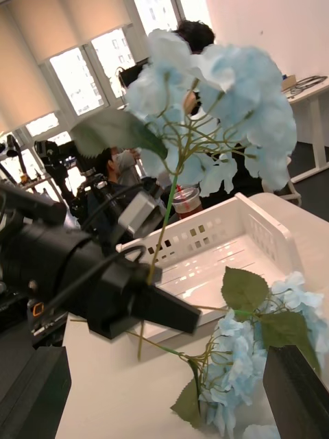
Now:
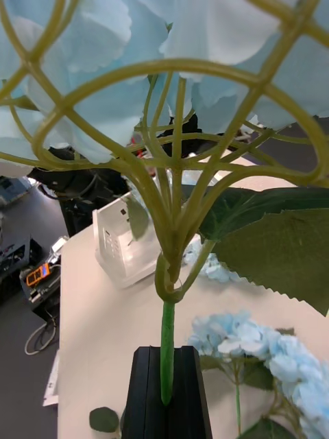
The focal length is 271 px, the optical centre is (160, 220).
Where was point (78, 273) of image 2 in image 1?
hidden
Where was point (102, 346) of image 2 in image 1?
[103, 429]
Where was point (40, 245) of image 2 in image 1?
hidden
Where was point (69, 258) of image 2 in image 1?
hidden
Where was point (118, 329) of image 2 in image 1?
[127, 406]
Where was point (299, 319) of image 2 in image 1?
out of view
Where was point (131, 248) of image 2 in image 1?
hidden
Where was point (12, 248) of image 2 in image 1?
hidden
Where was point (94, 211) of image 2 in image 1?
[117, 246]
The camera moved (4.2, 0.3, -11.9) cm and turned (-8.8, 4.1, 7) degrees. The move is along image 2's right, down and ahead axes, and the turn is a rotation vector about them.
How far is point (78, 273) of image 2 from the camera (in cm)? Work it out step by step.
Same point in image 1: hidden, so can't triangulate
Estimated depth: about 85.9 cm
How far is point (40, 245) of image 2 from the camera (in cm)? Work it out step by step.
Same point in image 1: hidden, so can't triangulate
Estimated depth: about 264.7 cm
